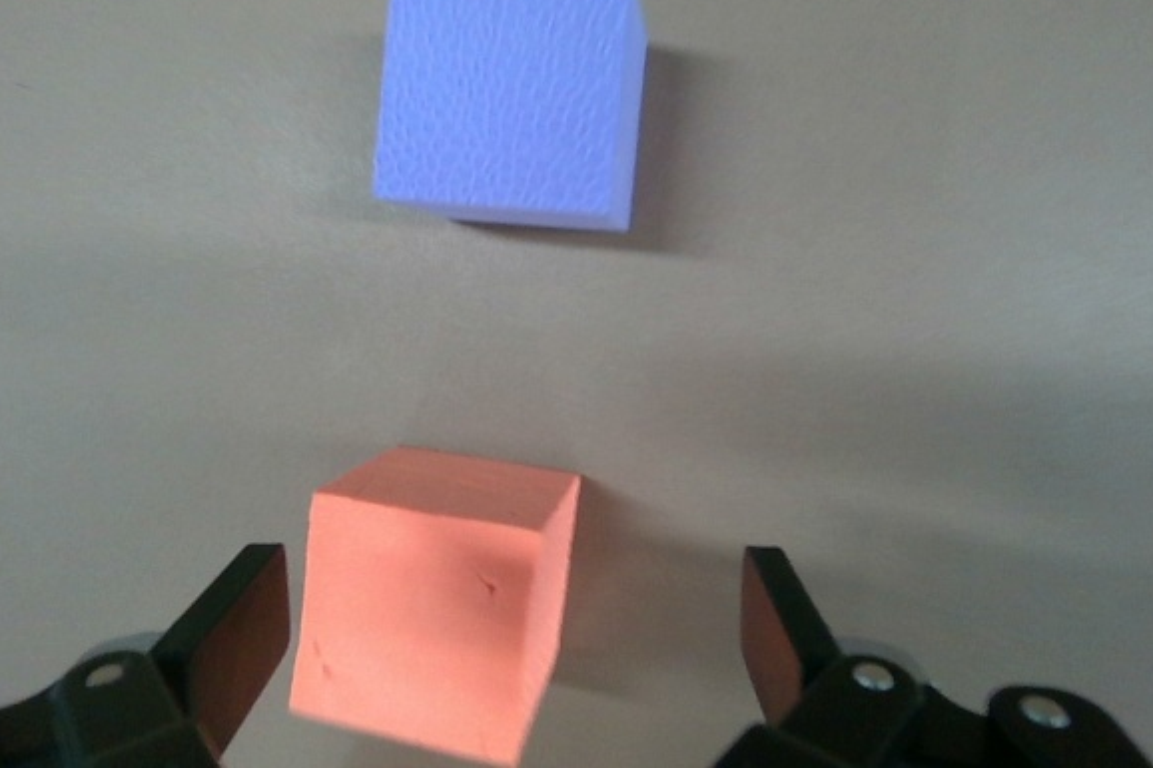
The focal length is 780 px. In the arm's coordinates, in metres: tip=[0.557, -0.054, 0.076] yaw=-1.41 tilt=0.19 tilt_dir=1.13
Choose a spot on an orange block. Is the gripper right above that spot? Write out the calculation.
Orange block: pixel (443, 601)
Going straight down, the gripper lands at: (535, 557)
Gap right in the image ≈ -0.023 m
Gap up in the image ≈ -0.011 m
Image right, in the arm's axes = (cos(yaw), sin(yaw)) = (cos(-1.41), sin(-1.41)) = (0.160, -0.987)
Image up, in the arm's axes = (-sin(yaw), cos(yaw)) = (0.987, 0.160)
Move = gap right × image right + gap up × image up = -0.023 × (0.160, -0.987) + (-0.011) × (0.987, 0.160) = (-0.015, 0.021) m
Goal = tip + move = (0.557, -0.054) + (-0.015, 0.021) = (0.542, -0.033) m
Length of the move = √((-0.015)² + 0.021²) = 0.026 m
Lined up (within 0.02 m)? 0.026 ≥ 0.02, so no
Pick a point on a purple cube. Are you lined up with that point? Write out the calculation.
Purple cube: pixel (509, 88)
Going straight down, the gripper lands at: (535, 557)
Gap right in the image ≈ -0.004 m
Gap up in the image ≈ 0.114 m
Image right, in the arm's axes = (cos(yaw), sin(yaw)) = (cos(-1.41), sin(-1.41)) = (0.160, -0.987)
Image up, in the arm's axes = (-sin(yaw), cos(yaw)) = (0.987, 0.160)
Move = gap right × image right + gap up × image up = -0.004 × (0.160, -0.987) + 0.114 × (0.987, 0.160) = (0.112, 0.022) m
Goal = tip + move = (0.557, -0.054) + (0.112, 0.022) = (0.669, -0.032) m
Length of the move = √(0.112² + 0.022²) = 0.114 m
Lined up (within 0.02 m)? 0.114 ≥ 0.02, so no
